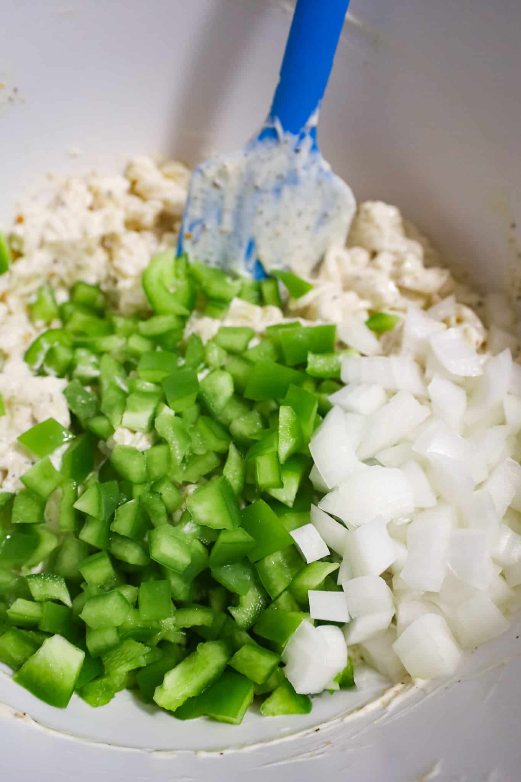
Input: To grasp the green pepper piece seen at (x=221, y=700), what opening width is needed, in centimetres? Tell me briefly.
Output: Maybe 0.9 centimeters.
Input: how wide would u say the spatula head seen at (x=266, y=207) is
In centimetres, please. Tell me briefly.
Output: Best guess: 4.6 centimeters.
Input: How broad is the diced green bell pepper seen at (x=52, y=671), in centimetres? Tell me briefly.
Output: Probably around 1.3 centimeters.
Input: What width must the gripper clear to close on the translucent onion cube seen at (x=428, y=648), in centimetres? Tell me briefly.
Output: Around 1.2 centimeters across.
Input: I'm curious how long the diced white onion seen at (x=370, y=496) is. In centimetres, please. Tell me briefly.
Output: 2.0 centimeters or so.
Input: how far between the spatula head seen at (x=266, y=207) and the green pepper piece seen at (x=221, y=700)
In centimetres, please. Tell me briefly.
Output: About 12.7 centimeters.
